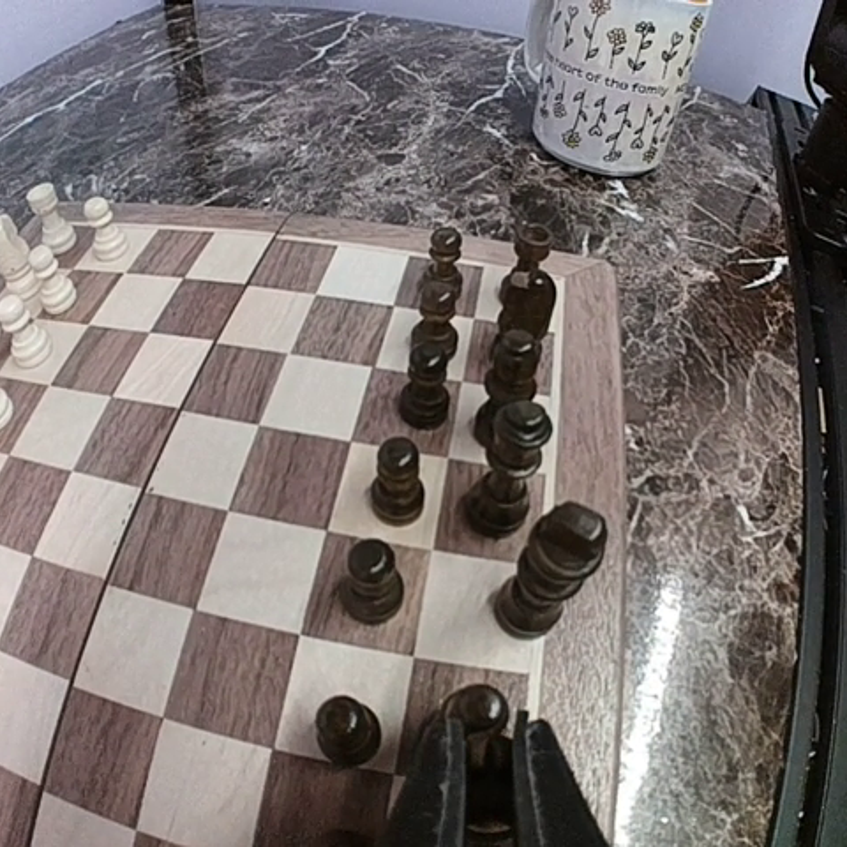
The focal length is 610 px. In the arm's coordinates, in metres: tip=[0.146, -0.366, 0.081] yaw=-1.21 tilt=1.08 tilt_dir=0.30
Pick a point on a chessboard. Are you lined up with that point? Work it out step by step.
Chessboard: at (140, 634)
Going straight down, the gripper lands at: (490, 747)
Offset right in the image ~ -0.086 m
Offset up in the image ~ 0.027 m
Image right, in the arm's axes = (cos(yaw), sin(yaw)) = (cos(-1.21), sin(-1.21)) = (0.353, -0.936)
Image up, in the arm's axes = (-sin(yaw), cos(yaw)) = (0.936, 0.353)
Move = offset right * image right + offset up * image up = -0.086 * (0.353, -0.936) + 0.027 * (0.936, 0.353) = (-0.005, 0.090) m
Target = tip + move = (0.146, -0.366) + (-0.005, 0.090) = (0.141, -0.276) m
Distance to move = sqrt((-0.005)**2 + 0.090**2) = 0.090 m
Lined up (within 0.02 m)? 0.090 >= 0.02, so no
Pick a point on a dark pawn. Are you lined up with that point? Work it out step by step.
Dark pawn: at (371, 592)
Going straight down, the gripper lands at: (490, 747)
Offset right in the image ~ -0.024 m
Offset up in the image ~ 0.039 m
Image right, in the arm's axes = (cos(yaw), sin(yaw)) = (cos(-1.21), sin(-1.21)) = (0.353, -0.936)
Image up, in the arm's axes = (-sin(yaw), cos(yaw)) = (0.936, 0.353)
Move = offset right * image right + offset up * image up = -0.024 * (0.353, -0.936) + 0.039 * (0.936, 0.353) = (0.028, 0.036) m
Target = tip + move = (0.146, -0.366) + (0.028, 0.036) = (0.174, -0.330) m
Distance to move = sqrt(0.028**2 + 0.036**2) = 0.046 m
Lined up (within 0.02 m)? 0.046 >= 0.02, so no
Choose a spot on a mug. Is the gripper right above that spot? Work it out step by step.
Mug: at (609, 62)
Going straight down, the gripper lands at: (490, 747)
Offset right in the image ~ 0.069 m
Offset up in the image ~ 0.312 m
Image right, in the arm's axes = (cos(yaw), sin(yaw)) = (cos(-1.21), sin(-1.21)) = (0.353, -0.936)
Image up, in the arm's axes = (-sin(yaw), cos(yaw)) = (0.936, 0.353)
Move = offset right * image right + offset up * image up = 0.069 * (0.353, -0.936) + 0.312 * (0.936, 0.353) = (0.316, 0.046) m
Target = tip + move = (0.146, -0.366) + (0.316, 0.046) = (0.462, -0.320) m
Distance to move = sqrt(0.316**2 + 0.046**2) = 0.319 m
Lined up (within 0.02 m)? 0.319 >= 0.02, so no
